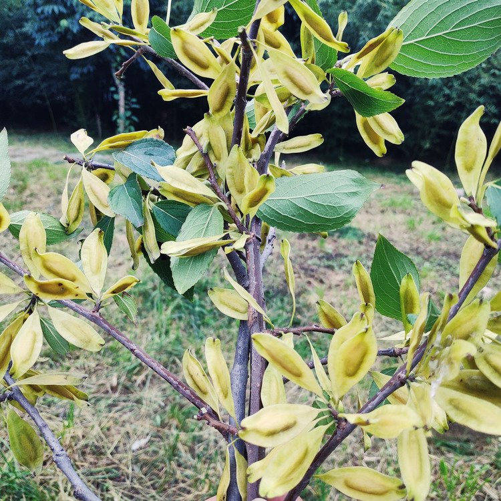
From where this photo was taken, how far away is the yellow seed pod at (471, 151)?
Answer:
Approximately 0.191 m
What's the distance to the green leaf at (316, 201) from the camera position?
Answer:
Approximately 0.246 m
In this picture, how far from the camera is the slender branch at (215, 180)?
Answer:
Approximately 0.245 m
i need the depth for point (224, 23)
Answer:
Approximately 0.249 m
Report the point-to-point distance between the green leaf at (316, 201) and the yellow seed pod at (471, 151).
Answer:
Approximately 0.071 m
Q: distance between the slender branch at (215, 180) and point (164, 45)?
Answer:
Approximately 0.065 m
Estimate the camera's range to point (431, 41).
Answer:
Approximately 0.245 m
